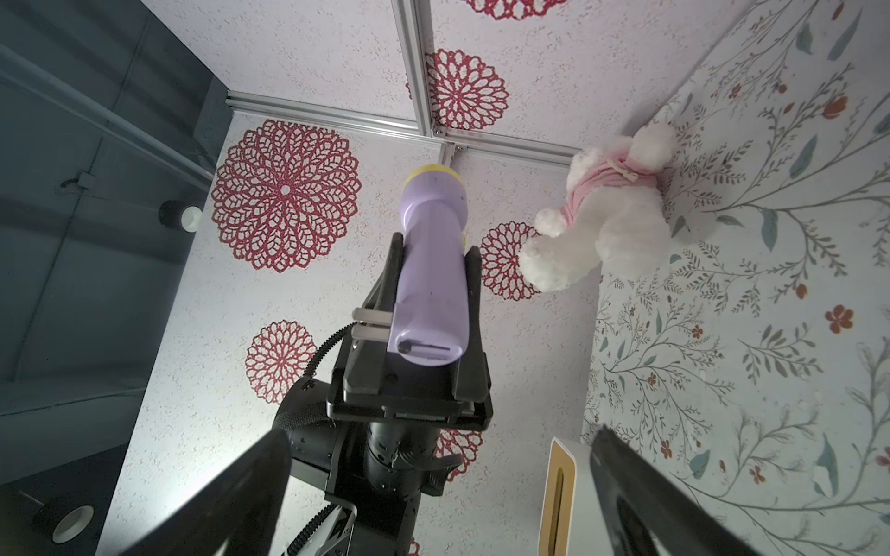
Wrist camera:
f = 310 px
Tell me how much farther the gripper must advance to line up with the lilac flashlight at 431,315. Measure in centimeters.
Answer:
4.7 cm
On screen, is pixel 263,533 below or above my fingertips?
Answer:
below
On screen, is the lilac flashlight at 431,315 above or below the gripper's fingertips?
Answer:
above
